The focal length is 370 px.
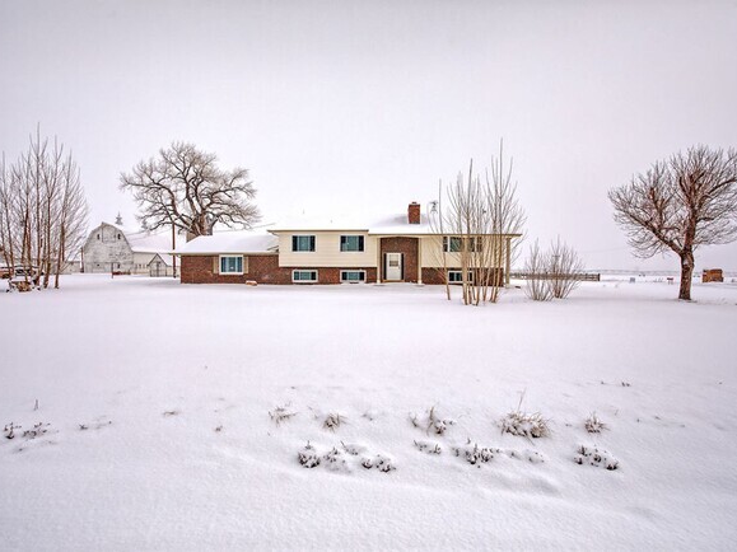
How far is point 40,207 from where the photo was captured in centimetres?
2077

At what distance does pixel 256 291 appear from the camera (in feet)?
65.1

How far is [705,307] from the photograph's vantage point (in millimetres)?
13835

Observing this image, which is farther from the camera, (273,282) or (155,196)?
(155,196)

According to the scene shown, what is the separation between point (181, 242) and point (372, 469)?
6156cm

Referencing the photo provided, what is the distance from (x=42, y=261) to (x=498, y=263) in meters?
24.2

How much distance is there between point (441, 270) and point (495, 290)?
10.6 meters

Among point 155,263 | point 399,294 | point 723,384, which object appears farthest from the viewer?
point 155,263

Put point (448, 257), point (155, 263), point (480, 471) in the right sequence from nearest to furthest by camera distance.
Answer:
1. point (480, 471)
2. point (448, 257)
3. point (155, 263)

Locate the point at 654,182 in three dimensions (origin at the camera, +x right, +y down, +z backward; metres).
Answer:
(12.96, -4.23, -16.52)

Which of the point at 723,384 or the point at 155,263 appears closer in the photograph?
the point at 723,384

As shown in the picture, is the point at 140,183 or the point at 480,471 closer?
the point at 480,471

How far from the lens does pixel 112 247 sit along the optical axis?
47.9 metres

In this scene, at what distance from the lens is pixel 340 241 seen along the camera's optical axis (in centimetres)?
2504

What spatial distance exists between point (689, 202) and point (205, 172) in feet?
121

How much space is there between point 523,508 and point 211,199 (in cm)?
3928

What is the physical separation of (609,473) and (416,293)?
1644 cm

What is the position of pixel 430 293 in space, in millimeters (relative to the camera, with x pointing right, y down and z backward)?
(3337, 922, -19736)

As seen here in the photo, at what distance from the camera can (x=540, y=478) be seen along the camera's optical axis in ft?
10.2

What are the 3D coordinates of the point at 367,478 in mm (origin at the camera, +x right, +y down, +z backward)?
(-10, 1687, -3079)

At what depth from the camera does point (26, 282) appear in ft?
63.2

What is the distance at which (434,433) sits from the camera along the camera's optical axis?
12.3 ft

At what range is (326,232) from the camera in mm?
24856
